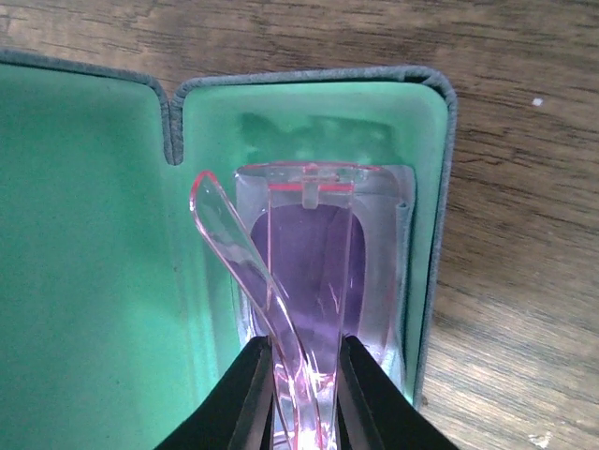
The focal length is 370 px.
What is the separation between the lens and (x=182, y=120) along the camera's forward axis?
0.319 feet

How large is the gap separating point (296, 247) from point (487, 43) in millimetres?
65

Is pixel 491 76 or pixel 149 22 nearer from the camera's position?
pixel 491 76

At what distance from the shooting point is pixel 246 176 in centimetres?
10.2

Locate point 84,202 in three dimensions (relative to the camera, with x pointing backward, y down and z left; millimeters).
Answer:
(-80, -5, 47)

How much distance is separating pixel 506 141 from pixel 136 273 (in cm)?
9.7

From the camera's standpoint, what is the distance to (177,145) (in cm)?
9.9

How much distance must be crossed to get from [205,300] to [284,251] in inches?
1.17

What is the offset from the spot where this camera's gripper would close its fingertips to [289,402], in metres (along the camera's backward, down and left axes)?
(-0.002, 0.013, 0.004)

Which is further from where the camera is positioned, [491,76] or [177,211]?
[177,211]

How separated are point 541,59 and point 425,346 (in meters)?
0.077

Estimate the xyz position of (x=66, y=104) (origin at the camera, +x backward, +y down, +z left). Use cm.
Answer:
(-7.1, -2.3, 4.5)

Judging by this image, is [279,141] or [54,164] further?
[279,141]

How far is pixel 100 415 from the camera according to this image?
95mm

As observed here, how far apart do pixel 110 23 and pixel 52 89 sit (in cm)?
5.6

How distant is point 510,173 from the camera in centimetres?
8.4

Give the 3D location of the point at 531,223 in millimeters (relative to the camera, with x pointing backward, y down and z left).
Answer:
(-86, 0, -55)

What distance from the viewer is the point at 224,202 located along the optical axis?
103mm

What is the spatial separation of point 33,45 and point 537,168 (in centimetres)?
15.7

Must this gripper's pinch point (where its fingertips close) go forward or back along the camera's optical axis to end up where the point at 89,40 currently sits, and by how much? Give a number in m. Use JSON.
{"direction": "forward", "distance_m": 0.019}

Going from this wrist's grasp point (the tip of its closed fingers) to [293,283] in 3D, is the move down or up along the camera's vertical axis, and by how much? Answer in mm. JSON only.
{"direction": "up", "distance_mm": 18}

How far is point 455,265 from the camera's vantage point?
9.5 cm

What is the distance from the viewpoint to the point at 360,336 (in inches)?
3.97

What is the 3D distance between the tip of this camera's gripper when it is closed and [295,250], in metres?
0.028

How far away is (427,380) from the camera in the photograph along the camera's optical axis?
0.353ft
